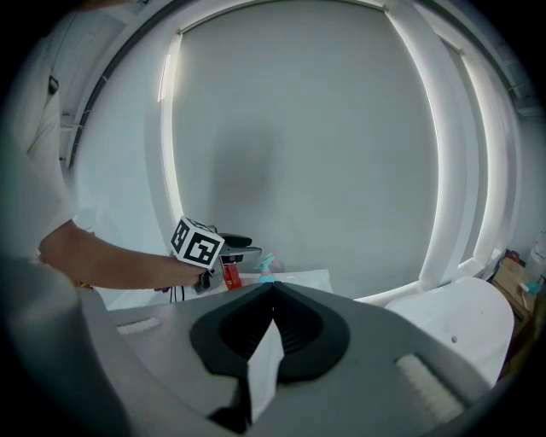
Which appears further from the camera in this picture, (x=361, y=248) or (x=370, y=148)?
(x=361, y=248)

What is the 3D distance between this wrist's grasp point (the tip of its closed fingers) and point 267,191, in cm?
48.9

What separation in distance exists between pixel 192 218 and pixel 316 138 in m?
0.737

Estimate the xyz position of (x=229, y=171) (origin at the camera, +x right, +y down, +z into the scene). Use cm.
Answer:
(-20.8, -21.1, 55.7)

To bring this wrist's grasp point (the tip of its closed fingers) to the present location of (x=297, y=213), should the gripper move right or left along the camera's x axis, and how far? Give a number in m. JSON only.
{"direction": "right", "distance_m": 0.111}

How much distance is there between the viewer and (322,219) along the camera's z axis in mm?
569

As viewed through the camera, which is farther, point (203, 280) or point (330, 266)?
point (330, 266)

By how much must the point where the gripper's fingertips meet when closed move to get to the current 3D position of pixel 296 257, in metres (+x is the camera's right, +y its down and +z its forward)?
(0.120, 0.154, 0.534)

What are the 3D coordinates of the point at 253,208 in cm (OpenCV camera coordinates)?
(-9.6, -3.9, 59.4)

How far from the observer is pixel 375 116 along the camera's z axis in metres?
0.402

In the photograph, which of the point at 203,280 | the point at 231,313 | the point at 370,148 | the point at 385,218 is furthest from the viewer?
the point at 385,218

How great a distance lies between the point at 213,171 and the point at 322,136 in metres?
0.513

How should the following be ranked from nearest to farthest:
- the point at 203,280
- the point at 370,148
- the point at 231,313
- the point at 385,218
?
the point at 231,313 < the point at 203,280 < the point at 370,148 < the point at 385,218

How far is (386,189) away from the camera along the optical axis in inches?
19.03

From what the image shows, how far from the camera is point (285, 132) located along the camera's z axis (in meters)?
0.487

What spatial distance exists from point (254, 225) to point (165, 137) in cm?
67.5

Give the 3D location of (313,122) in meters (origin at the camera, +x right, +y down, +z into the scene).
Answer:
(0.165, -0.398, 0.459)

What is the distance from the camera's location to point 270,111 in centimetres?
46.5

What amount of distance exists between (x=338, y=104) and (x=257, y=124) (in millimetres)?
367

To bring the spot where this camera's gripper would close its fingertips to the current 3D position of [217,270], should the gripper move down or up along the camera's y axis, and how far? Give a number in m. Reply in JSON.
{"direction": "down", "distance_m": 0.062}

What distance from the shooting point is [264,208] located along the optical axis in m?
0.589

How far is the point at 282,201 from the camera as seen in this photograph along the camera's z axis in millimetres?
569

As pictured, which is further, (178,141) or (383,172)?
(178,141)

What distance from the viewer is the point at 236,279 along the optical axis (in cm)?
46.1

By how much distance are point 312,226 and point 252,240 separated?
0.989ft

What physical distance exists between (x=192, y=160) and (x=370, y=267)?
1113 mm

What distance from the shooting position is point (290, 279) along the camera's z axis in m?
0.545
